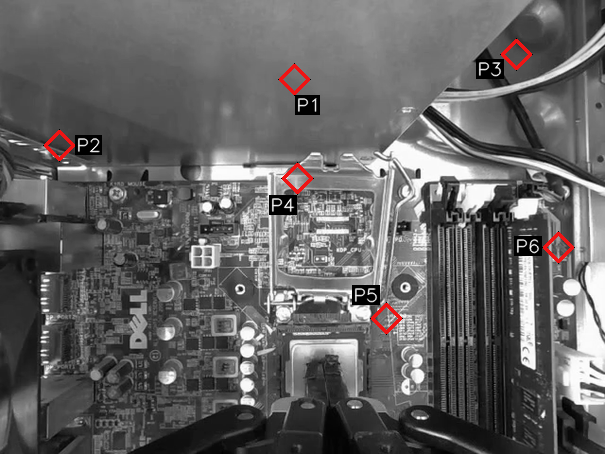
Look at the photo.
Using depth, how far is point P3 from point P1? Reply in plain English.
A string stretched from point P3 to point P1 would measure 0.160 meters.

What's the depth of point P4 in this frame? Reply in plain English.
From where the picture was taken, point P4 is about 0.145 meters away.

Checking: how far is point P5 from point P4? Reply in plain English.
The 3D distance between point P5 and point P4 comes to 0.078 meters.

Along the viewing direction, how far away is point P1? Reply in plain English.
Looking through the camera, point P1 is about 0.086 meters away.

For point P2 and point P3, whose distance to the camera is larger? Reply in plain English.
Of the pair point P2 and point P3, the one farther out is point P3.

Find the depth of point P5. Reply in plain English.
Point P5 appears at a camera distance of 0.172 meters.

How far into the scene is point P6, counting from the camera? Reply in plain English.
In camera coordinates, point P6 has a depth of 0.174 meters.

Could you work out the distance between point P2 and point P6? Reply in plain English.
The distance from point P2 to point P6 is 0.219 meters.

